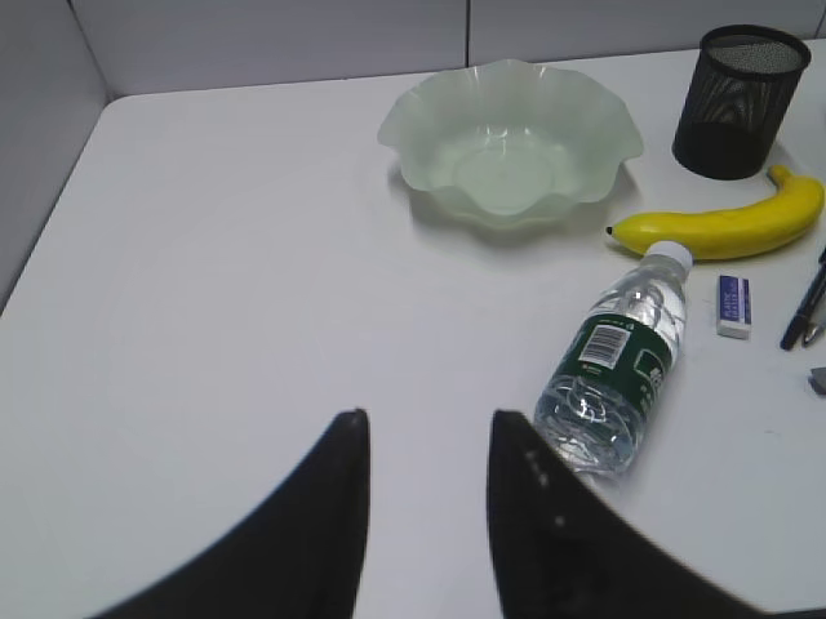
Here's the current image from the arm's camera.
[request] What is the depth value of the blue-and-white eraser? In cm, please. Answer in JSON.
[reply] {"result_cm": 45}
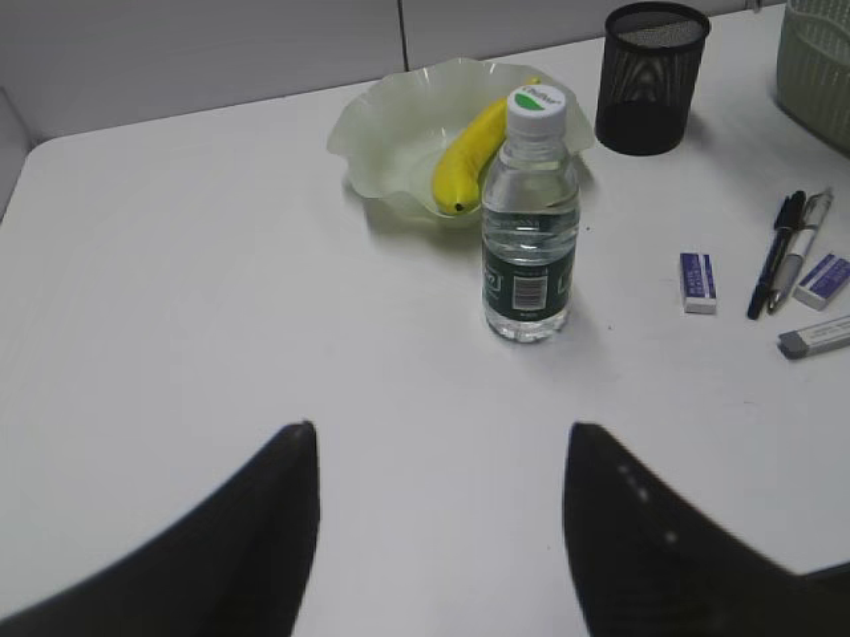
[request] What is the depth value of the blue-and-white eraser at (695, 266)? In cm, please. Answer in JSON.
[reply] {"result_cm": 47}
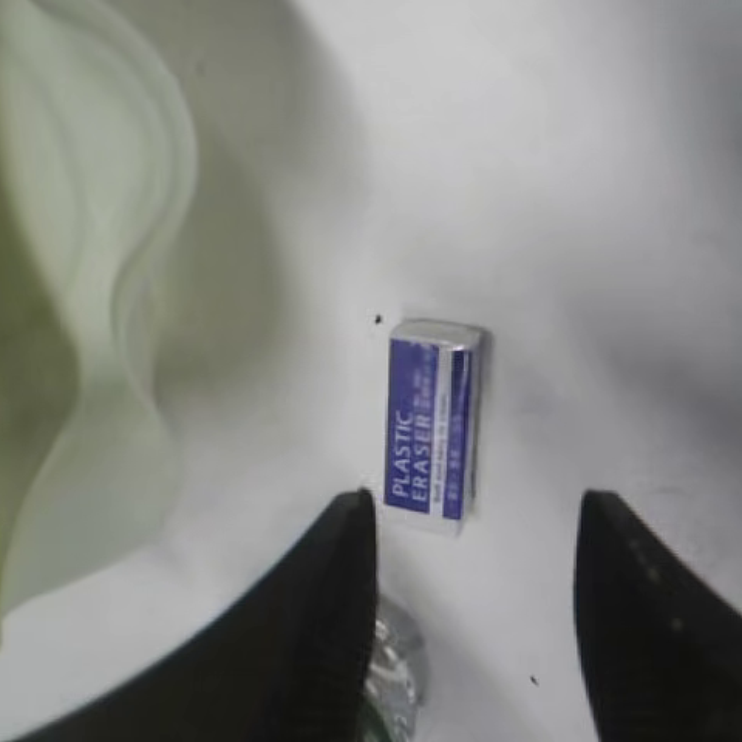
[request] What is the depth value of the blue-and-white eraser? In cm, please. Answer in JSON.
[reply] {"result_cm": 18}
